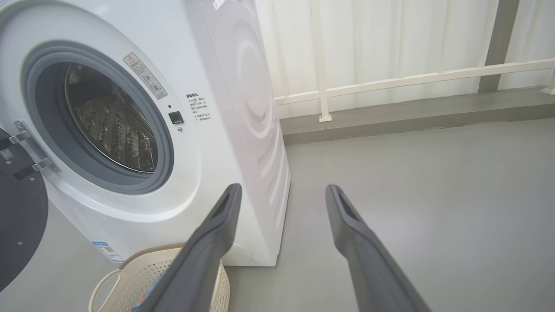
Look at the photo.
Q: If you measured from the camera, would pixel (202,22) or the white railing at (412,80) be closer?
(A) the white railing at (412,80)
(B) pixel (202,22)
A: (B) pixel (202,22)
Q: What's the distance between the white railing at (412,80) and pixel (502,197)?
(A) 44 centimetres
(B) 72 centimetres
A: (B) 72 centimetres
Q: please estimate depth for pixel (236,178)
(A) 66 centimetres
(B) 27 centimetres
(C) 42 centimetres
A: (C) 42 centimetres
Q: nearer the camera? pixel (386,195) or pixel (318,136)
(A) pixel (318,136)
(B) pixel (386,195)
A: (B) pixel (386,195)
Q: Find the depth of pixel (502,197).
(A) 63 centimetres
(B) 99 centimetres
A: (A) 63 centimetres
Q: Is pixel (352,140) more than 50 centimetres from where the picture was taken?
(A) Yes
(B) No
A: (A) Yes
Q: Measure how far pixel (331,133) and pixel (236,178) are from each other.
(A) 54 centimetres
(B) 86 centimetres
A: (B) 86 centimetres
